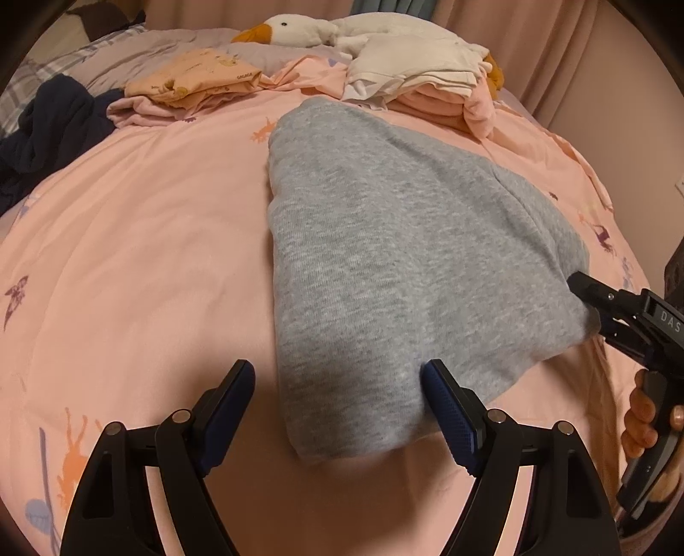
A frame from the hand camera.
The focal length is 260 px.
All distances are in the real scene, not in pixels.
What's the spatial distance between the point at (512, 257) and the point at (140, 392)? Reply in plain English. The Euclidean distance from the point at (512, 257) to the point at (140, 392) measures 23.5 cm.
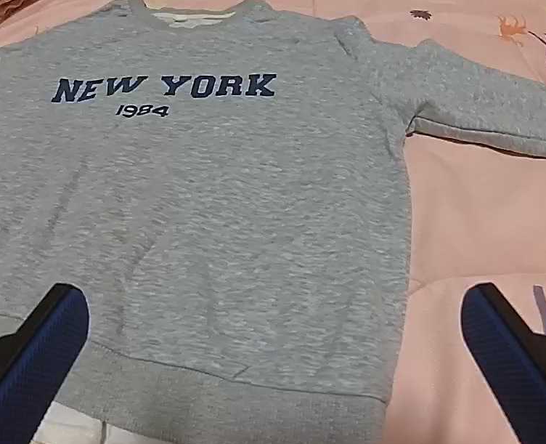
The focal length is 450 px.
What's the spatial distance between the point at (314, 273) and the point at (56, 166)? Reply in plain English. The Euclidean distance from the point at (314, 273) to the point at (56, 166) measures 22.0 cm.
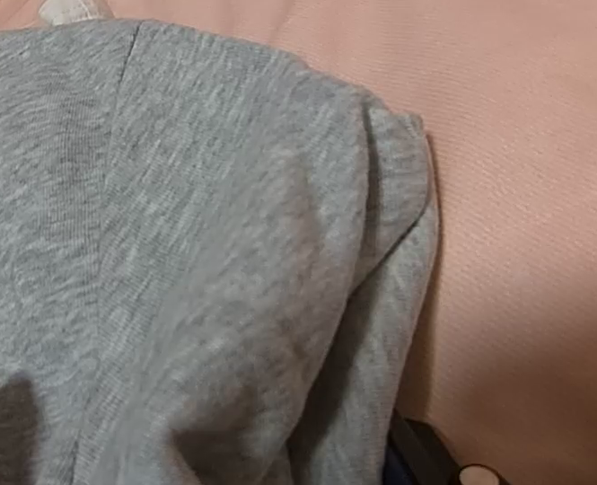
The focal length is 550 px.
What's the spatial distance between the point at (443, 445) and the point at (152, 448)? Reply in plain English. The Euclidean distance from the point at (443, 445) to the point at (152, 448) measures 5.3 cm.
